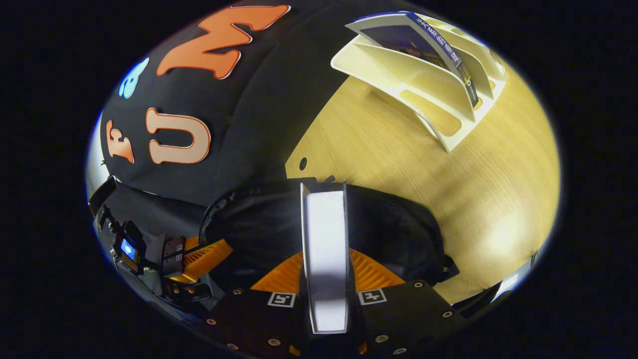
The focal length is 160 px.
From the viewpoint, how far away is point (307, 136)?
26.05 inches

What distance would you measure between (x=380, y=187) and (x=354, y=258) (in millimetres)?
253

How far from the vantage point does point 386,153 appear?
333 millimetres

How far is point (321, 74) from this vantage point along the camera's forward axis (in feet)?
1.43

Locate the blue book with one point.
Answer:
(423,42)

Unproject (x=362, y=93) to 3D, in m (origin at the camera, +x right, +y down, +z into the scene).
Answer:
(0.134, -0.321, 0.412)

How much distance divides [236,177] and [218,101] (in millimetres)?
485

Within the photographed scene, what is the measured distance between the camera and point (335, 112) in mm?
517

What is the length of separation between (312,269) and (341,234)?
0.130ft

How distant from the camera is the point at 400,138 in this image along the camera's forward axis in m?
0.30

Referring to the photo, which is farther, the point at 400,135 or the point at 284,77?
the point at 284,77

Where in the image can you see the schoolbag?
(398, 234)

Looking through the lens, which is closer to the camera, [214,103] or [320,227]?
[320,227]

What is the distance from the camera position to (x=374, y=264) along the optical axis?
102 mm

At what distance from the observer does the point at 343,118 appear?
476 millimetres

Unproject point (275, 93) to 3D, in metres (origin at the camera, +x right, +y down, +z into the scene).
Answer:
(-0.150, -0.350, 0.448)

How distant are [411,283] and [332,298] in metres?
0.07

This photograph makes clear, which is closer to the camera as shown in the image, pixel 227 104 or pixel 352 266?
pixel 352 266

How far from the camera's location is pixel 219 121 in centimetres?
44.9
